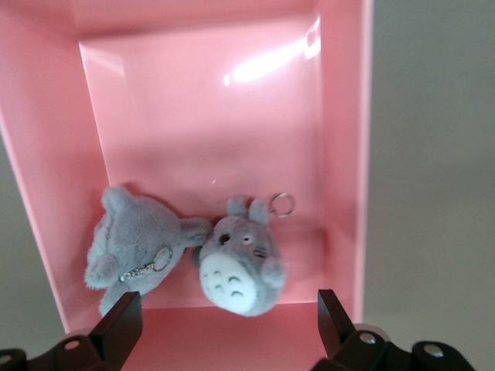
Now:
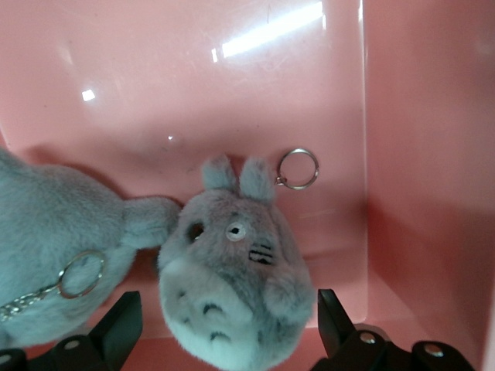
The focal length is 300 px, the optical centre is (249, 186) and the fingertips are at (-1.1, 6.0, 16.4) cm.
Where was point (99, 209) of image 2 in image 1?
[170, 223]
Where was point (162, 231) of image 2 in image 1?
[202, 237]
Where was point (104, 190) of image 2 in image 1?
[170, 212]
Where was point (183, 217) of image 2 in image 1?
[217, 230]
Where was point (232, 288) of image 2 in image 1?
[245, 268]
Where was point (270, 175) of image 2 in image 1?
[266, 209]
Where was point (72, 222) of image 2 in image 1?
[160, 231]
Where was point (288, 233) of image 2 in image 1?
[275, 242]
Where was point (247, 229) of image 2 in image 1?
[253, 239]
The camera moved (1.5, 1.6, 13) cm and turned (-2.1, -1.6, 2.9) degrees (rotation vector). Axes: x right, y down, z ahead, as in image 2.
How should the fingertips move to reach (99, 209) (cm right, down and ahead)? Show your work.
In image 1: (170, 223)
Lens distortion: small
Without the rotation = (170, 223) rotated by (2.1, 1.6, -2.9) degrees = (181, 215)
Parallax in x = 181 − 99 = 82 px
Pixels from centre = 181 − 249 = -68 px
Depth = (focal length × move right − pixels from centre × move ahead) ÷ parallax = (300 × 1.5 − (-68) × 13) ÷ 82 = (450 − (-884)) ÷ 82 = 1334 ÷ 82 = 16.3 cm
Right of the camera = (x − centre x) × depth ÷ focal length = (99 − 249) × 16.3 ÷ 300 = -8.2 cm
Down from the camera = (y − centre y) × depth ÷ focal length = (209 − 186) × 16.3 ÷ 300 = 1.2 cm
Offset = (right, down, depth) − fingertips = (-8.2, 1.2, 16.3) − (-1.1, 6.0, 16.4) = (-7.1, -4.8, -0.1) cm
If I closed now, would that point be between the fingertips? no
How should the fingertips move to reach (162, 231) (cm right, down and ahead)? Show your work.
In image 1: (202, 237)
Lens distortion: small
Without the rotation = (202, 237) rotated by (2.1, 1.6, -2.9) degrees = (213, 228)
Parallax in x = 213 − 162 = 51 px
Pixels from centre = 213 − 249 = -36 px
Depth = (focal length × move right − pixels from centre × move ahead) ÷ parallax = (300 × 1.5 − (-36) × 13) ÷ 51 = (450 − (-468)) ÷ 51 = 918 ÷ 51 = 18.0 cm
Right of the camera = (x − centre x) × depth ÷ focal length = (162 − 249) × 18.0 ÷ 300 = -5.2 cm
Down from the camera = (y − centre y) × depth ÷ focal length = (231 − 186) × 18.0 ÷ 300 = 2.7 cm
Offset = (right, down, depth) − fingertips = (-5.2, 2.7, 18.0) − (-1.1, 6.0, 16.4) = (-4.1, -3.3, 1.6) cm
If I closed now, would that point be between the fingertips? no
